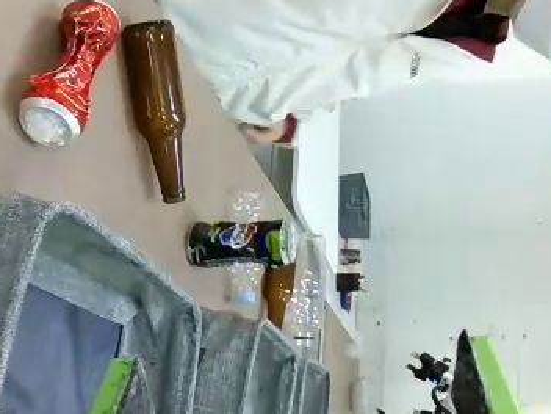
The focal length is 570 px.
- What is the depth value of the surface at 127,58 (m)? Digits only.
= 0.558
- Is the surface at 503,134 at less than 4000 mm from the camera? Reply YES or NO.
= YES
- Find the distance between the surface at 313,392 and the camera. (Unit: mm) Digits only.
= 1158
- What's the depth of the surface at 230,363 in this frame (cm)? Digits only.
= 58.7
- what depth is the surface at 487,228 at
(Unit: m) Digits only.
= 3.681
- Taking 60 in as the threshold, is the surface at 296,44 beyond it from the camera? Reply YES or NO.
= NO
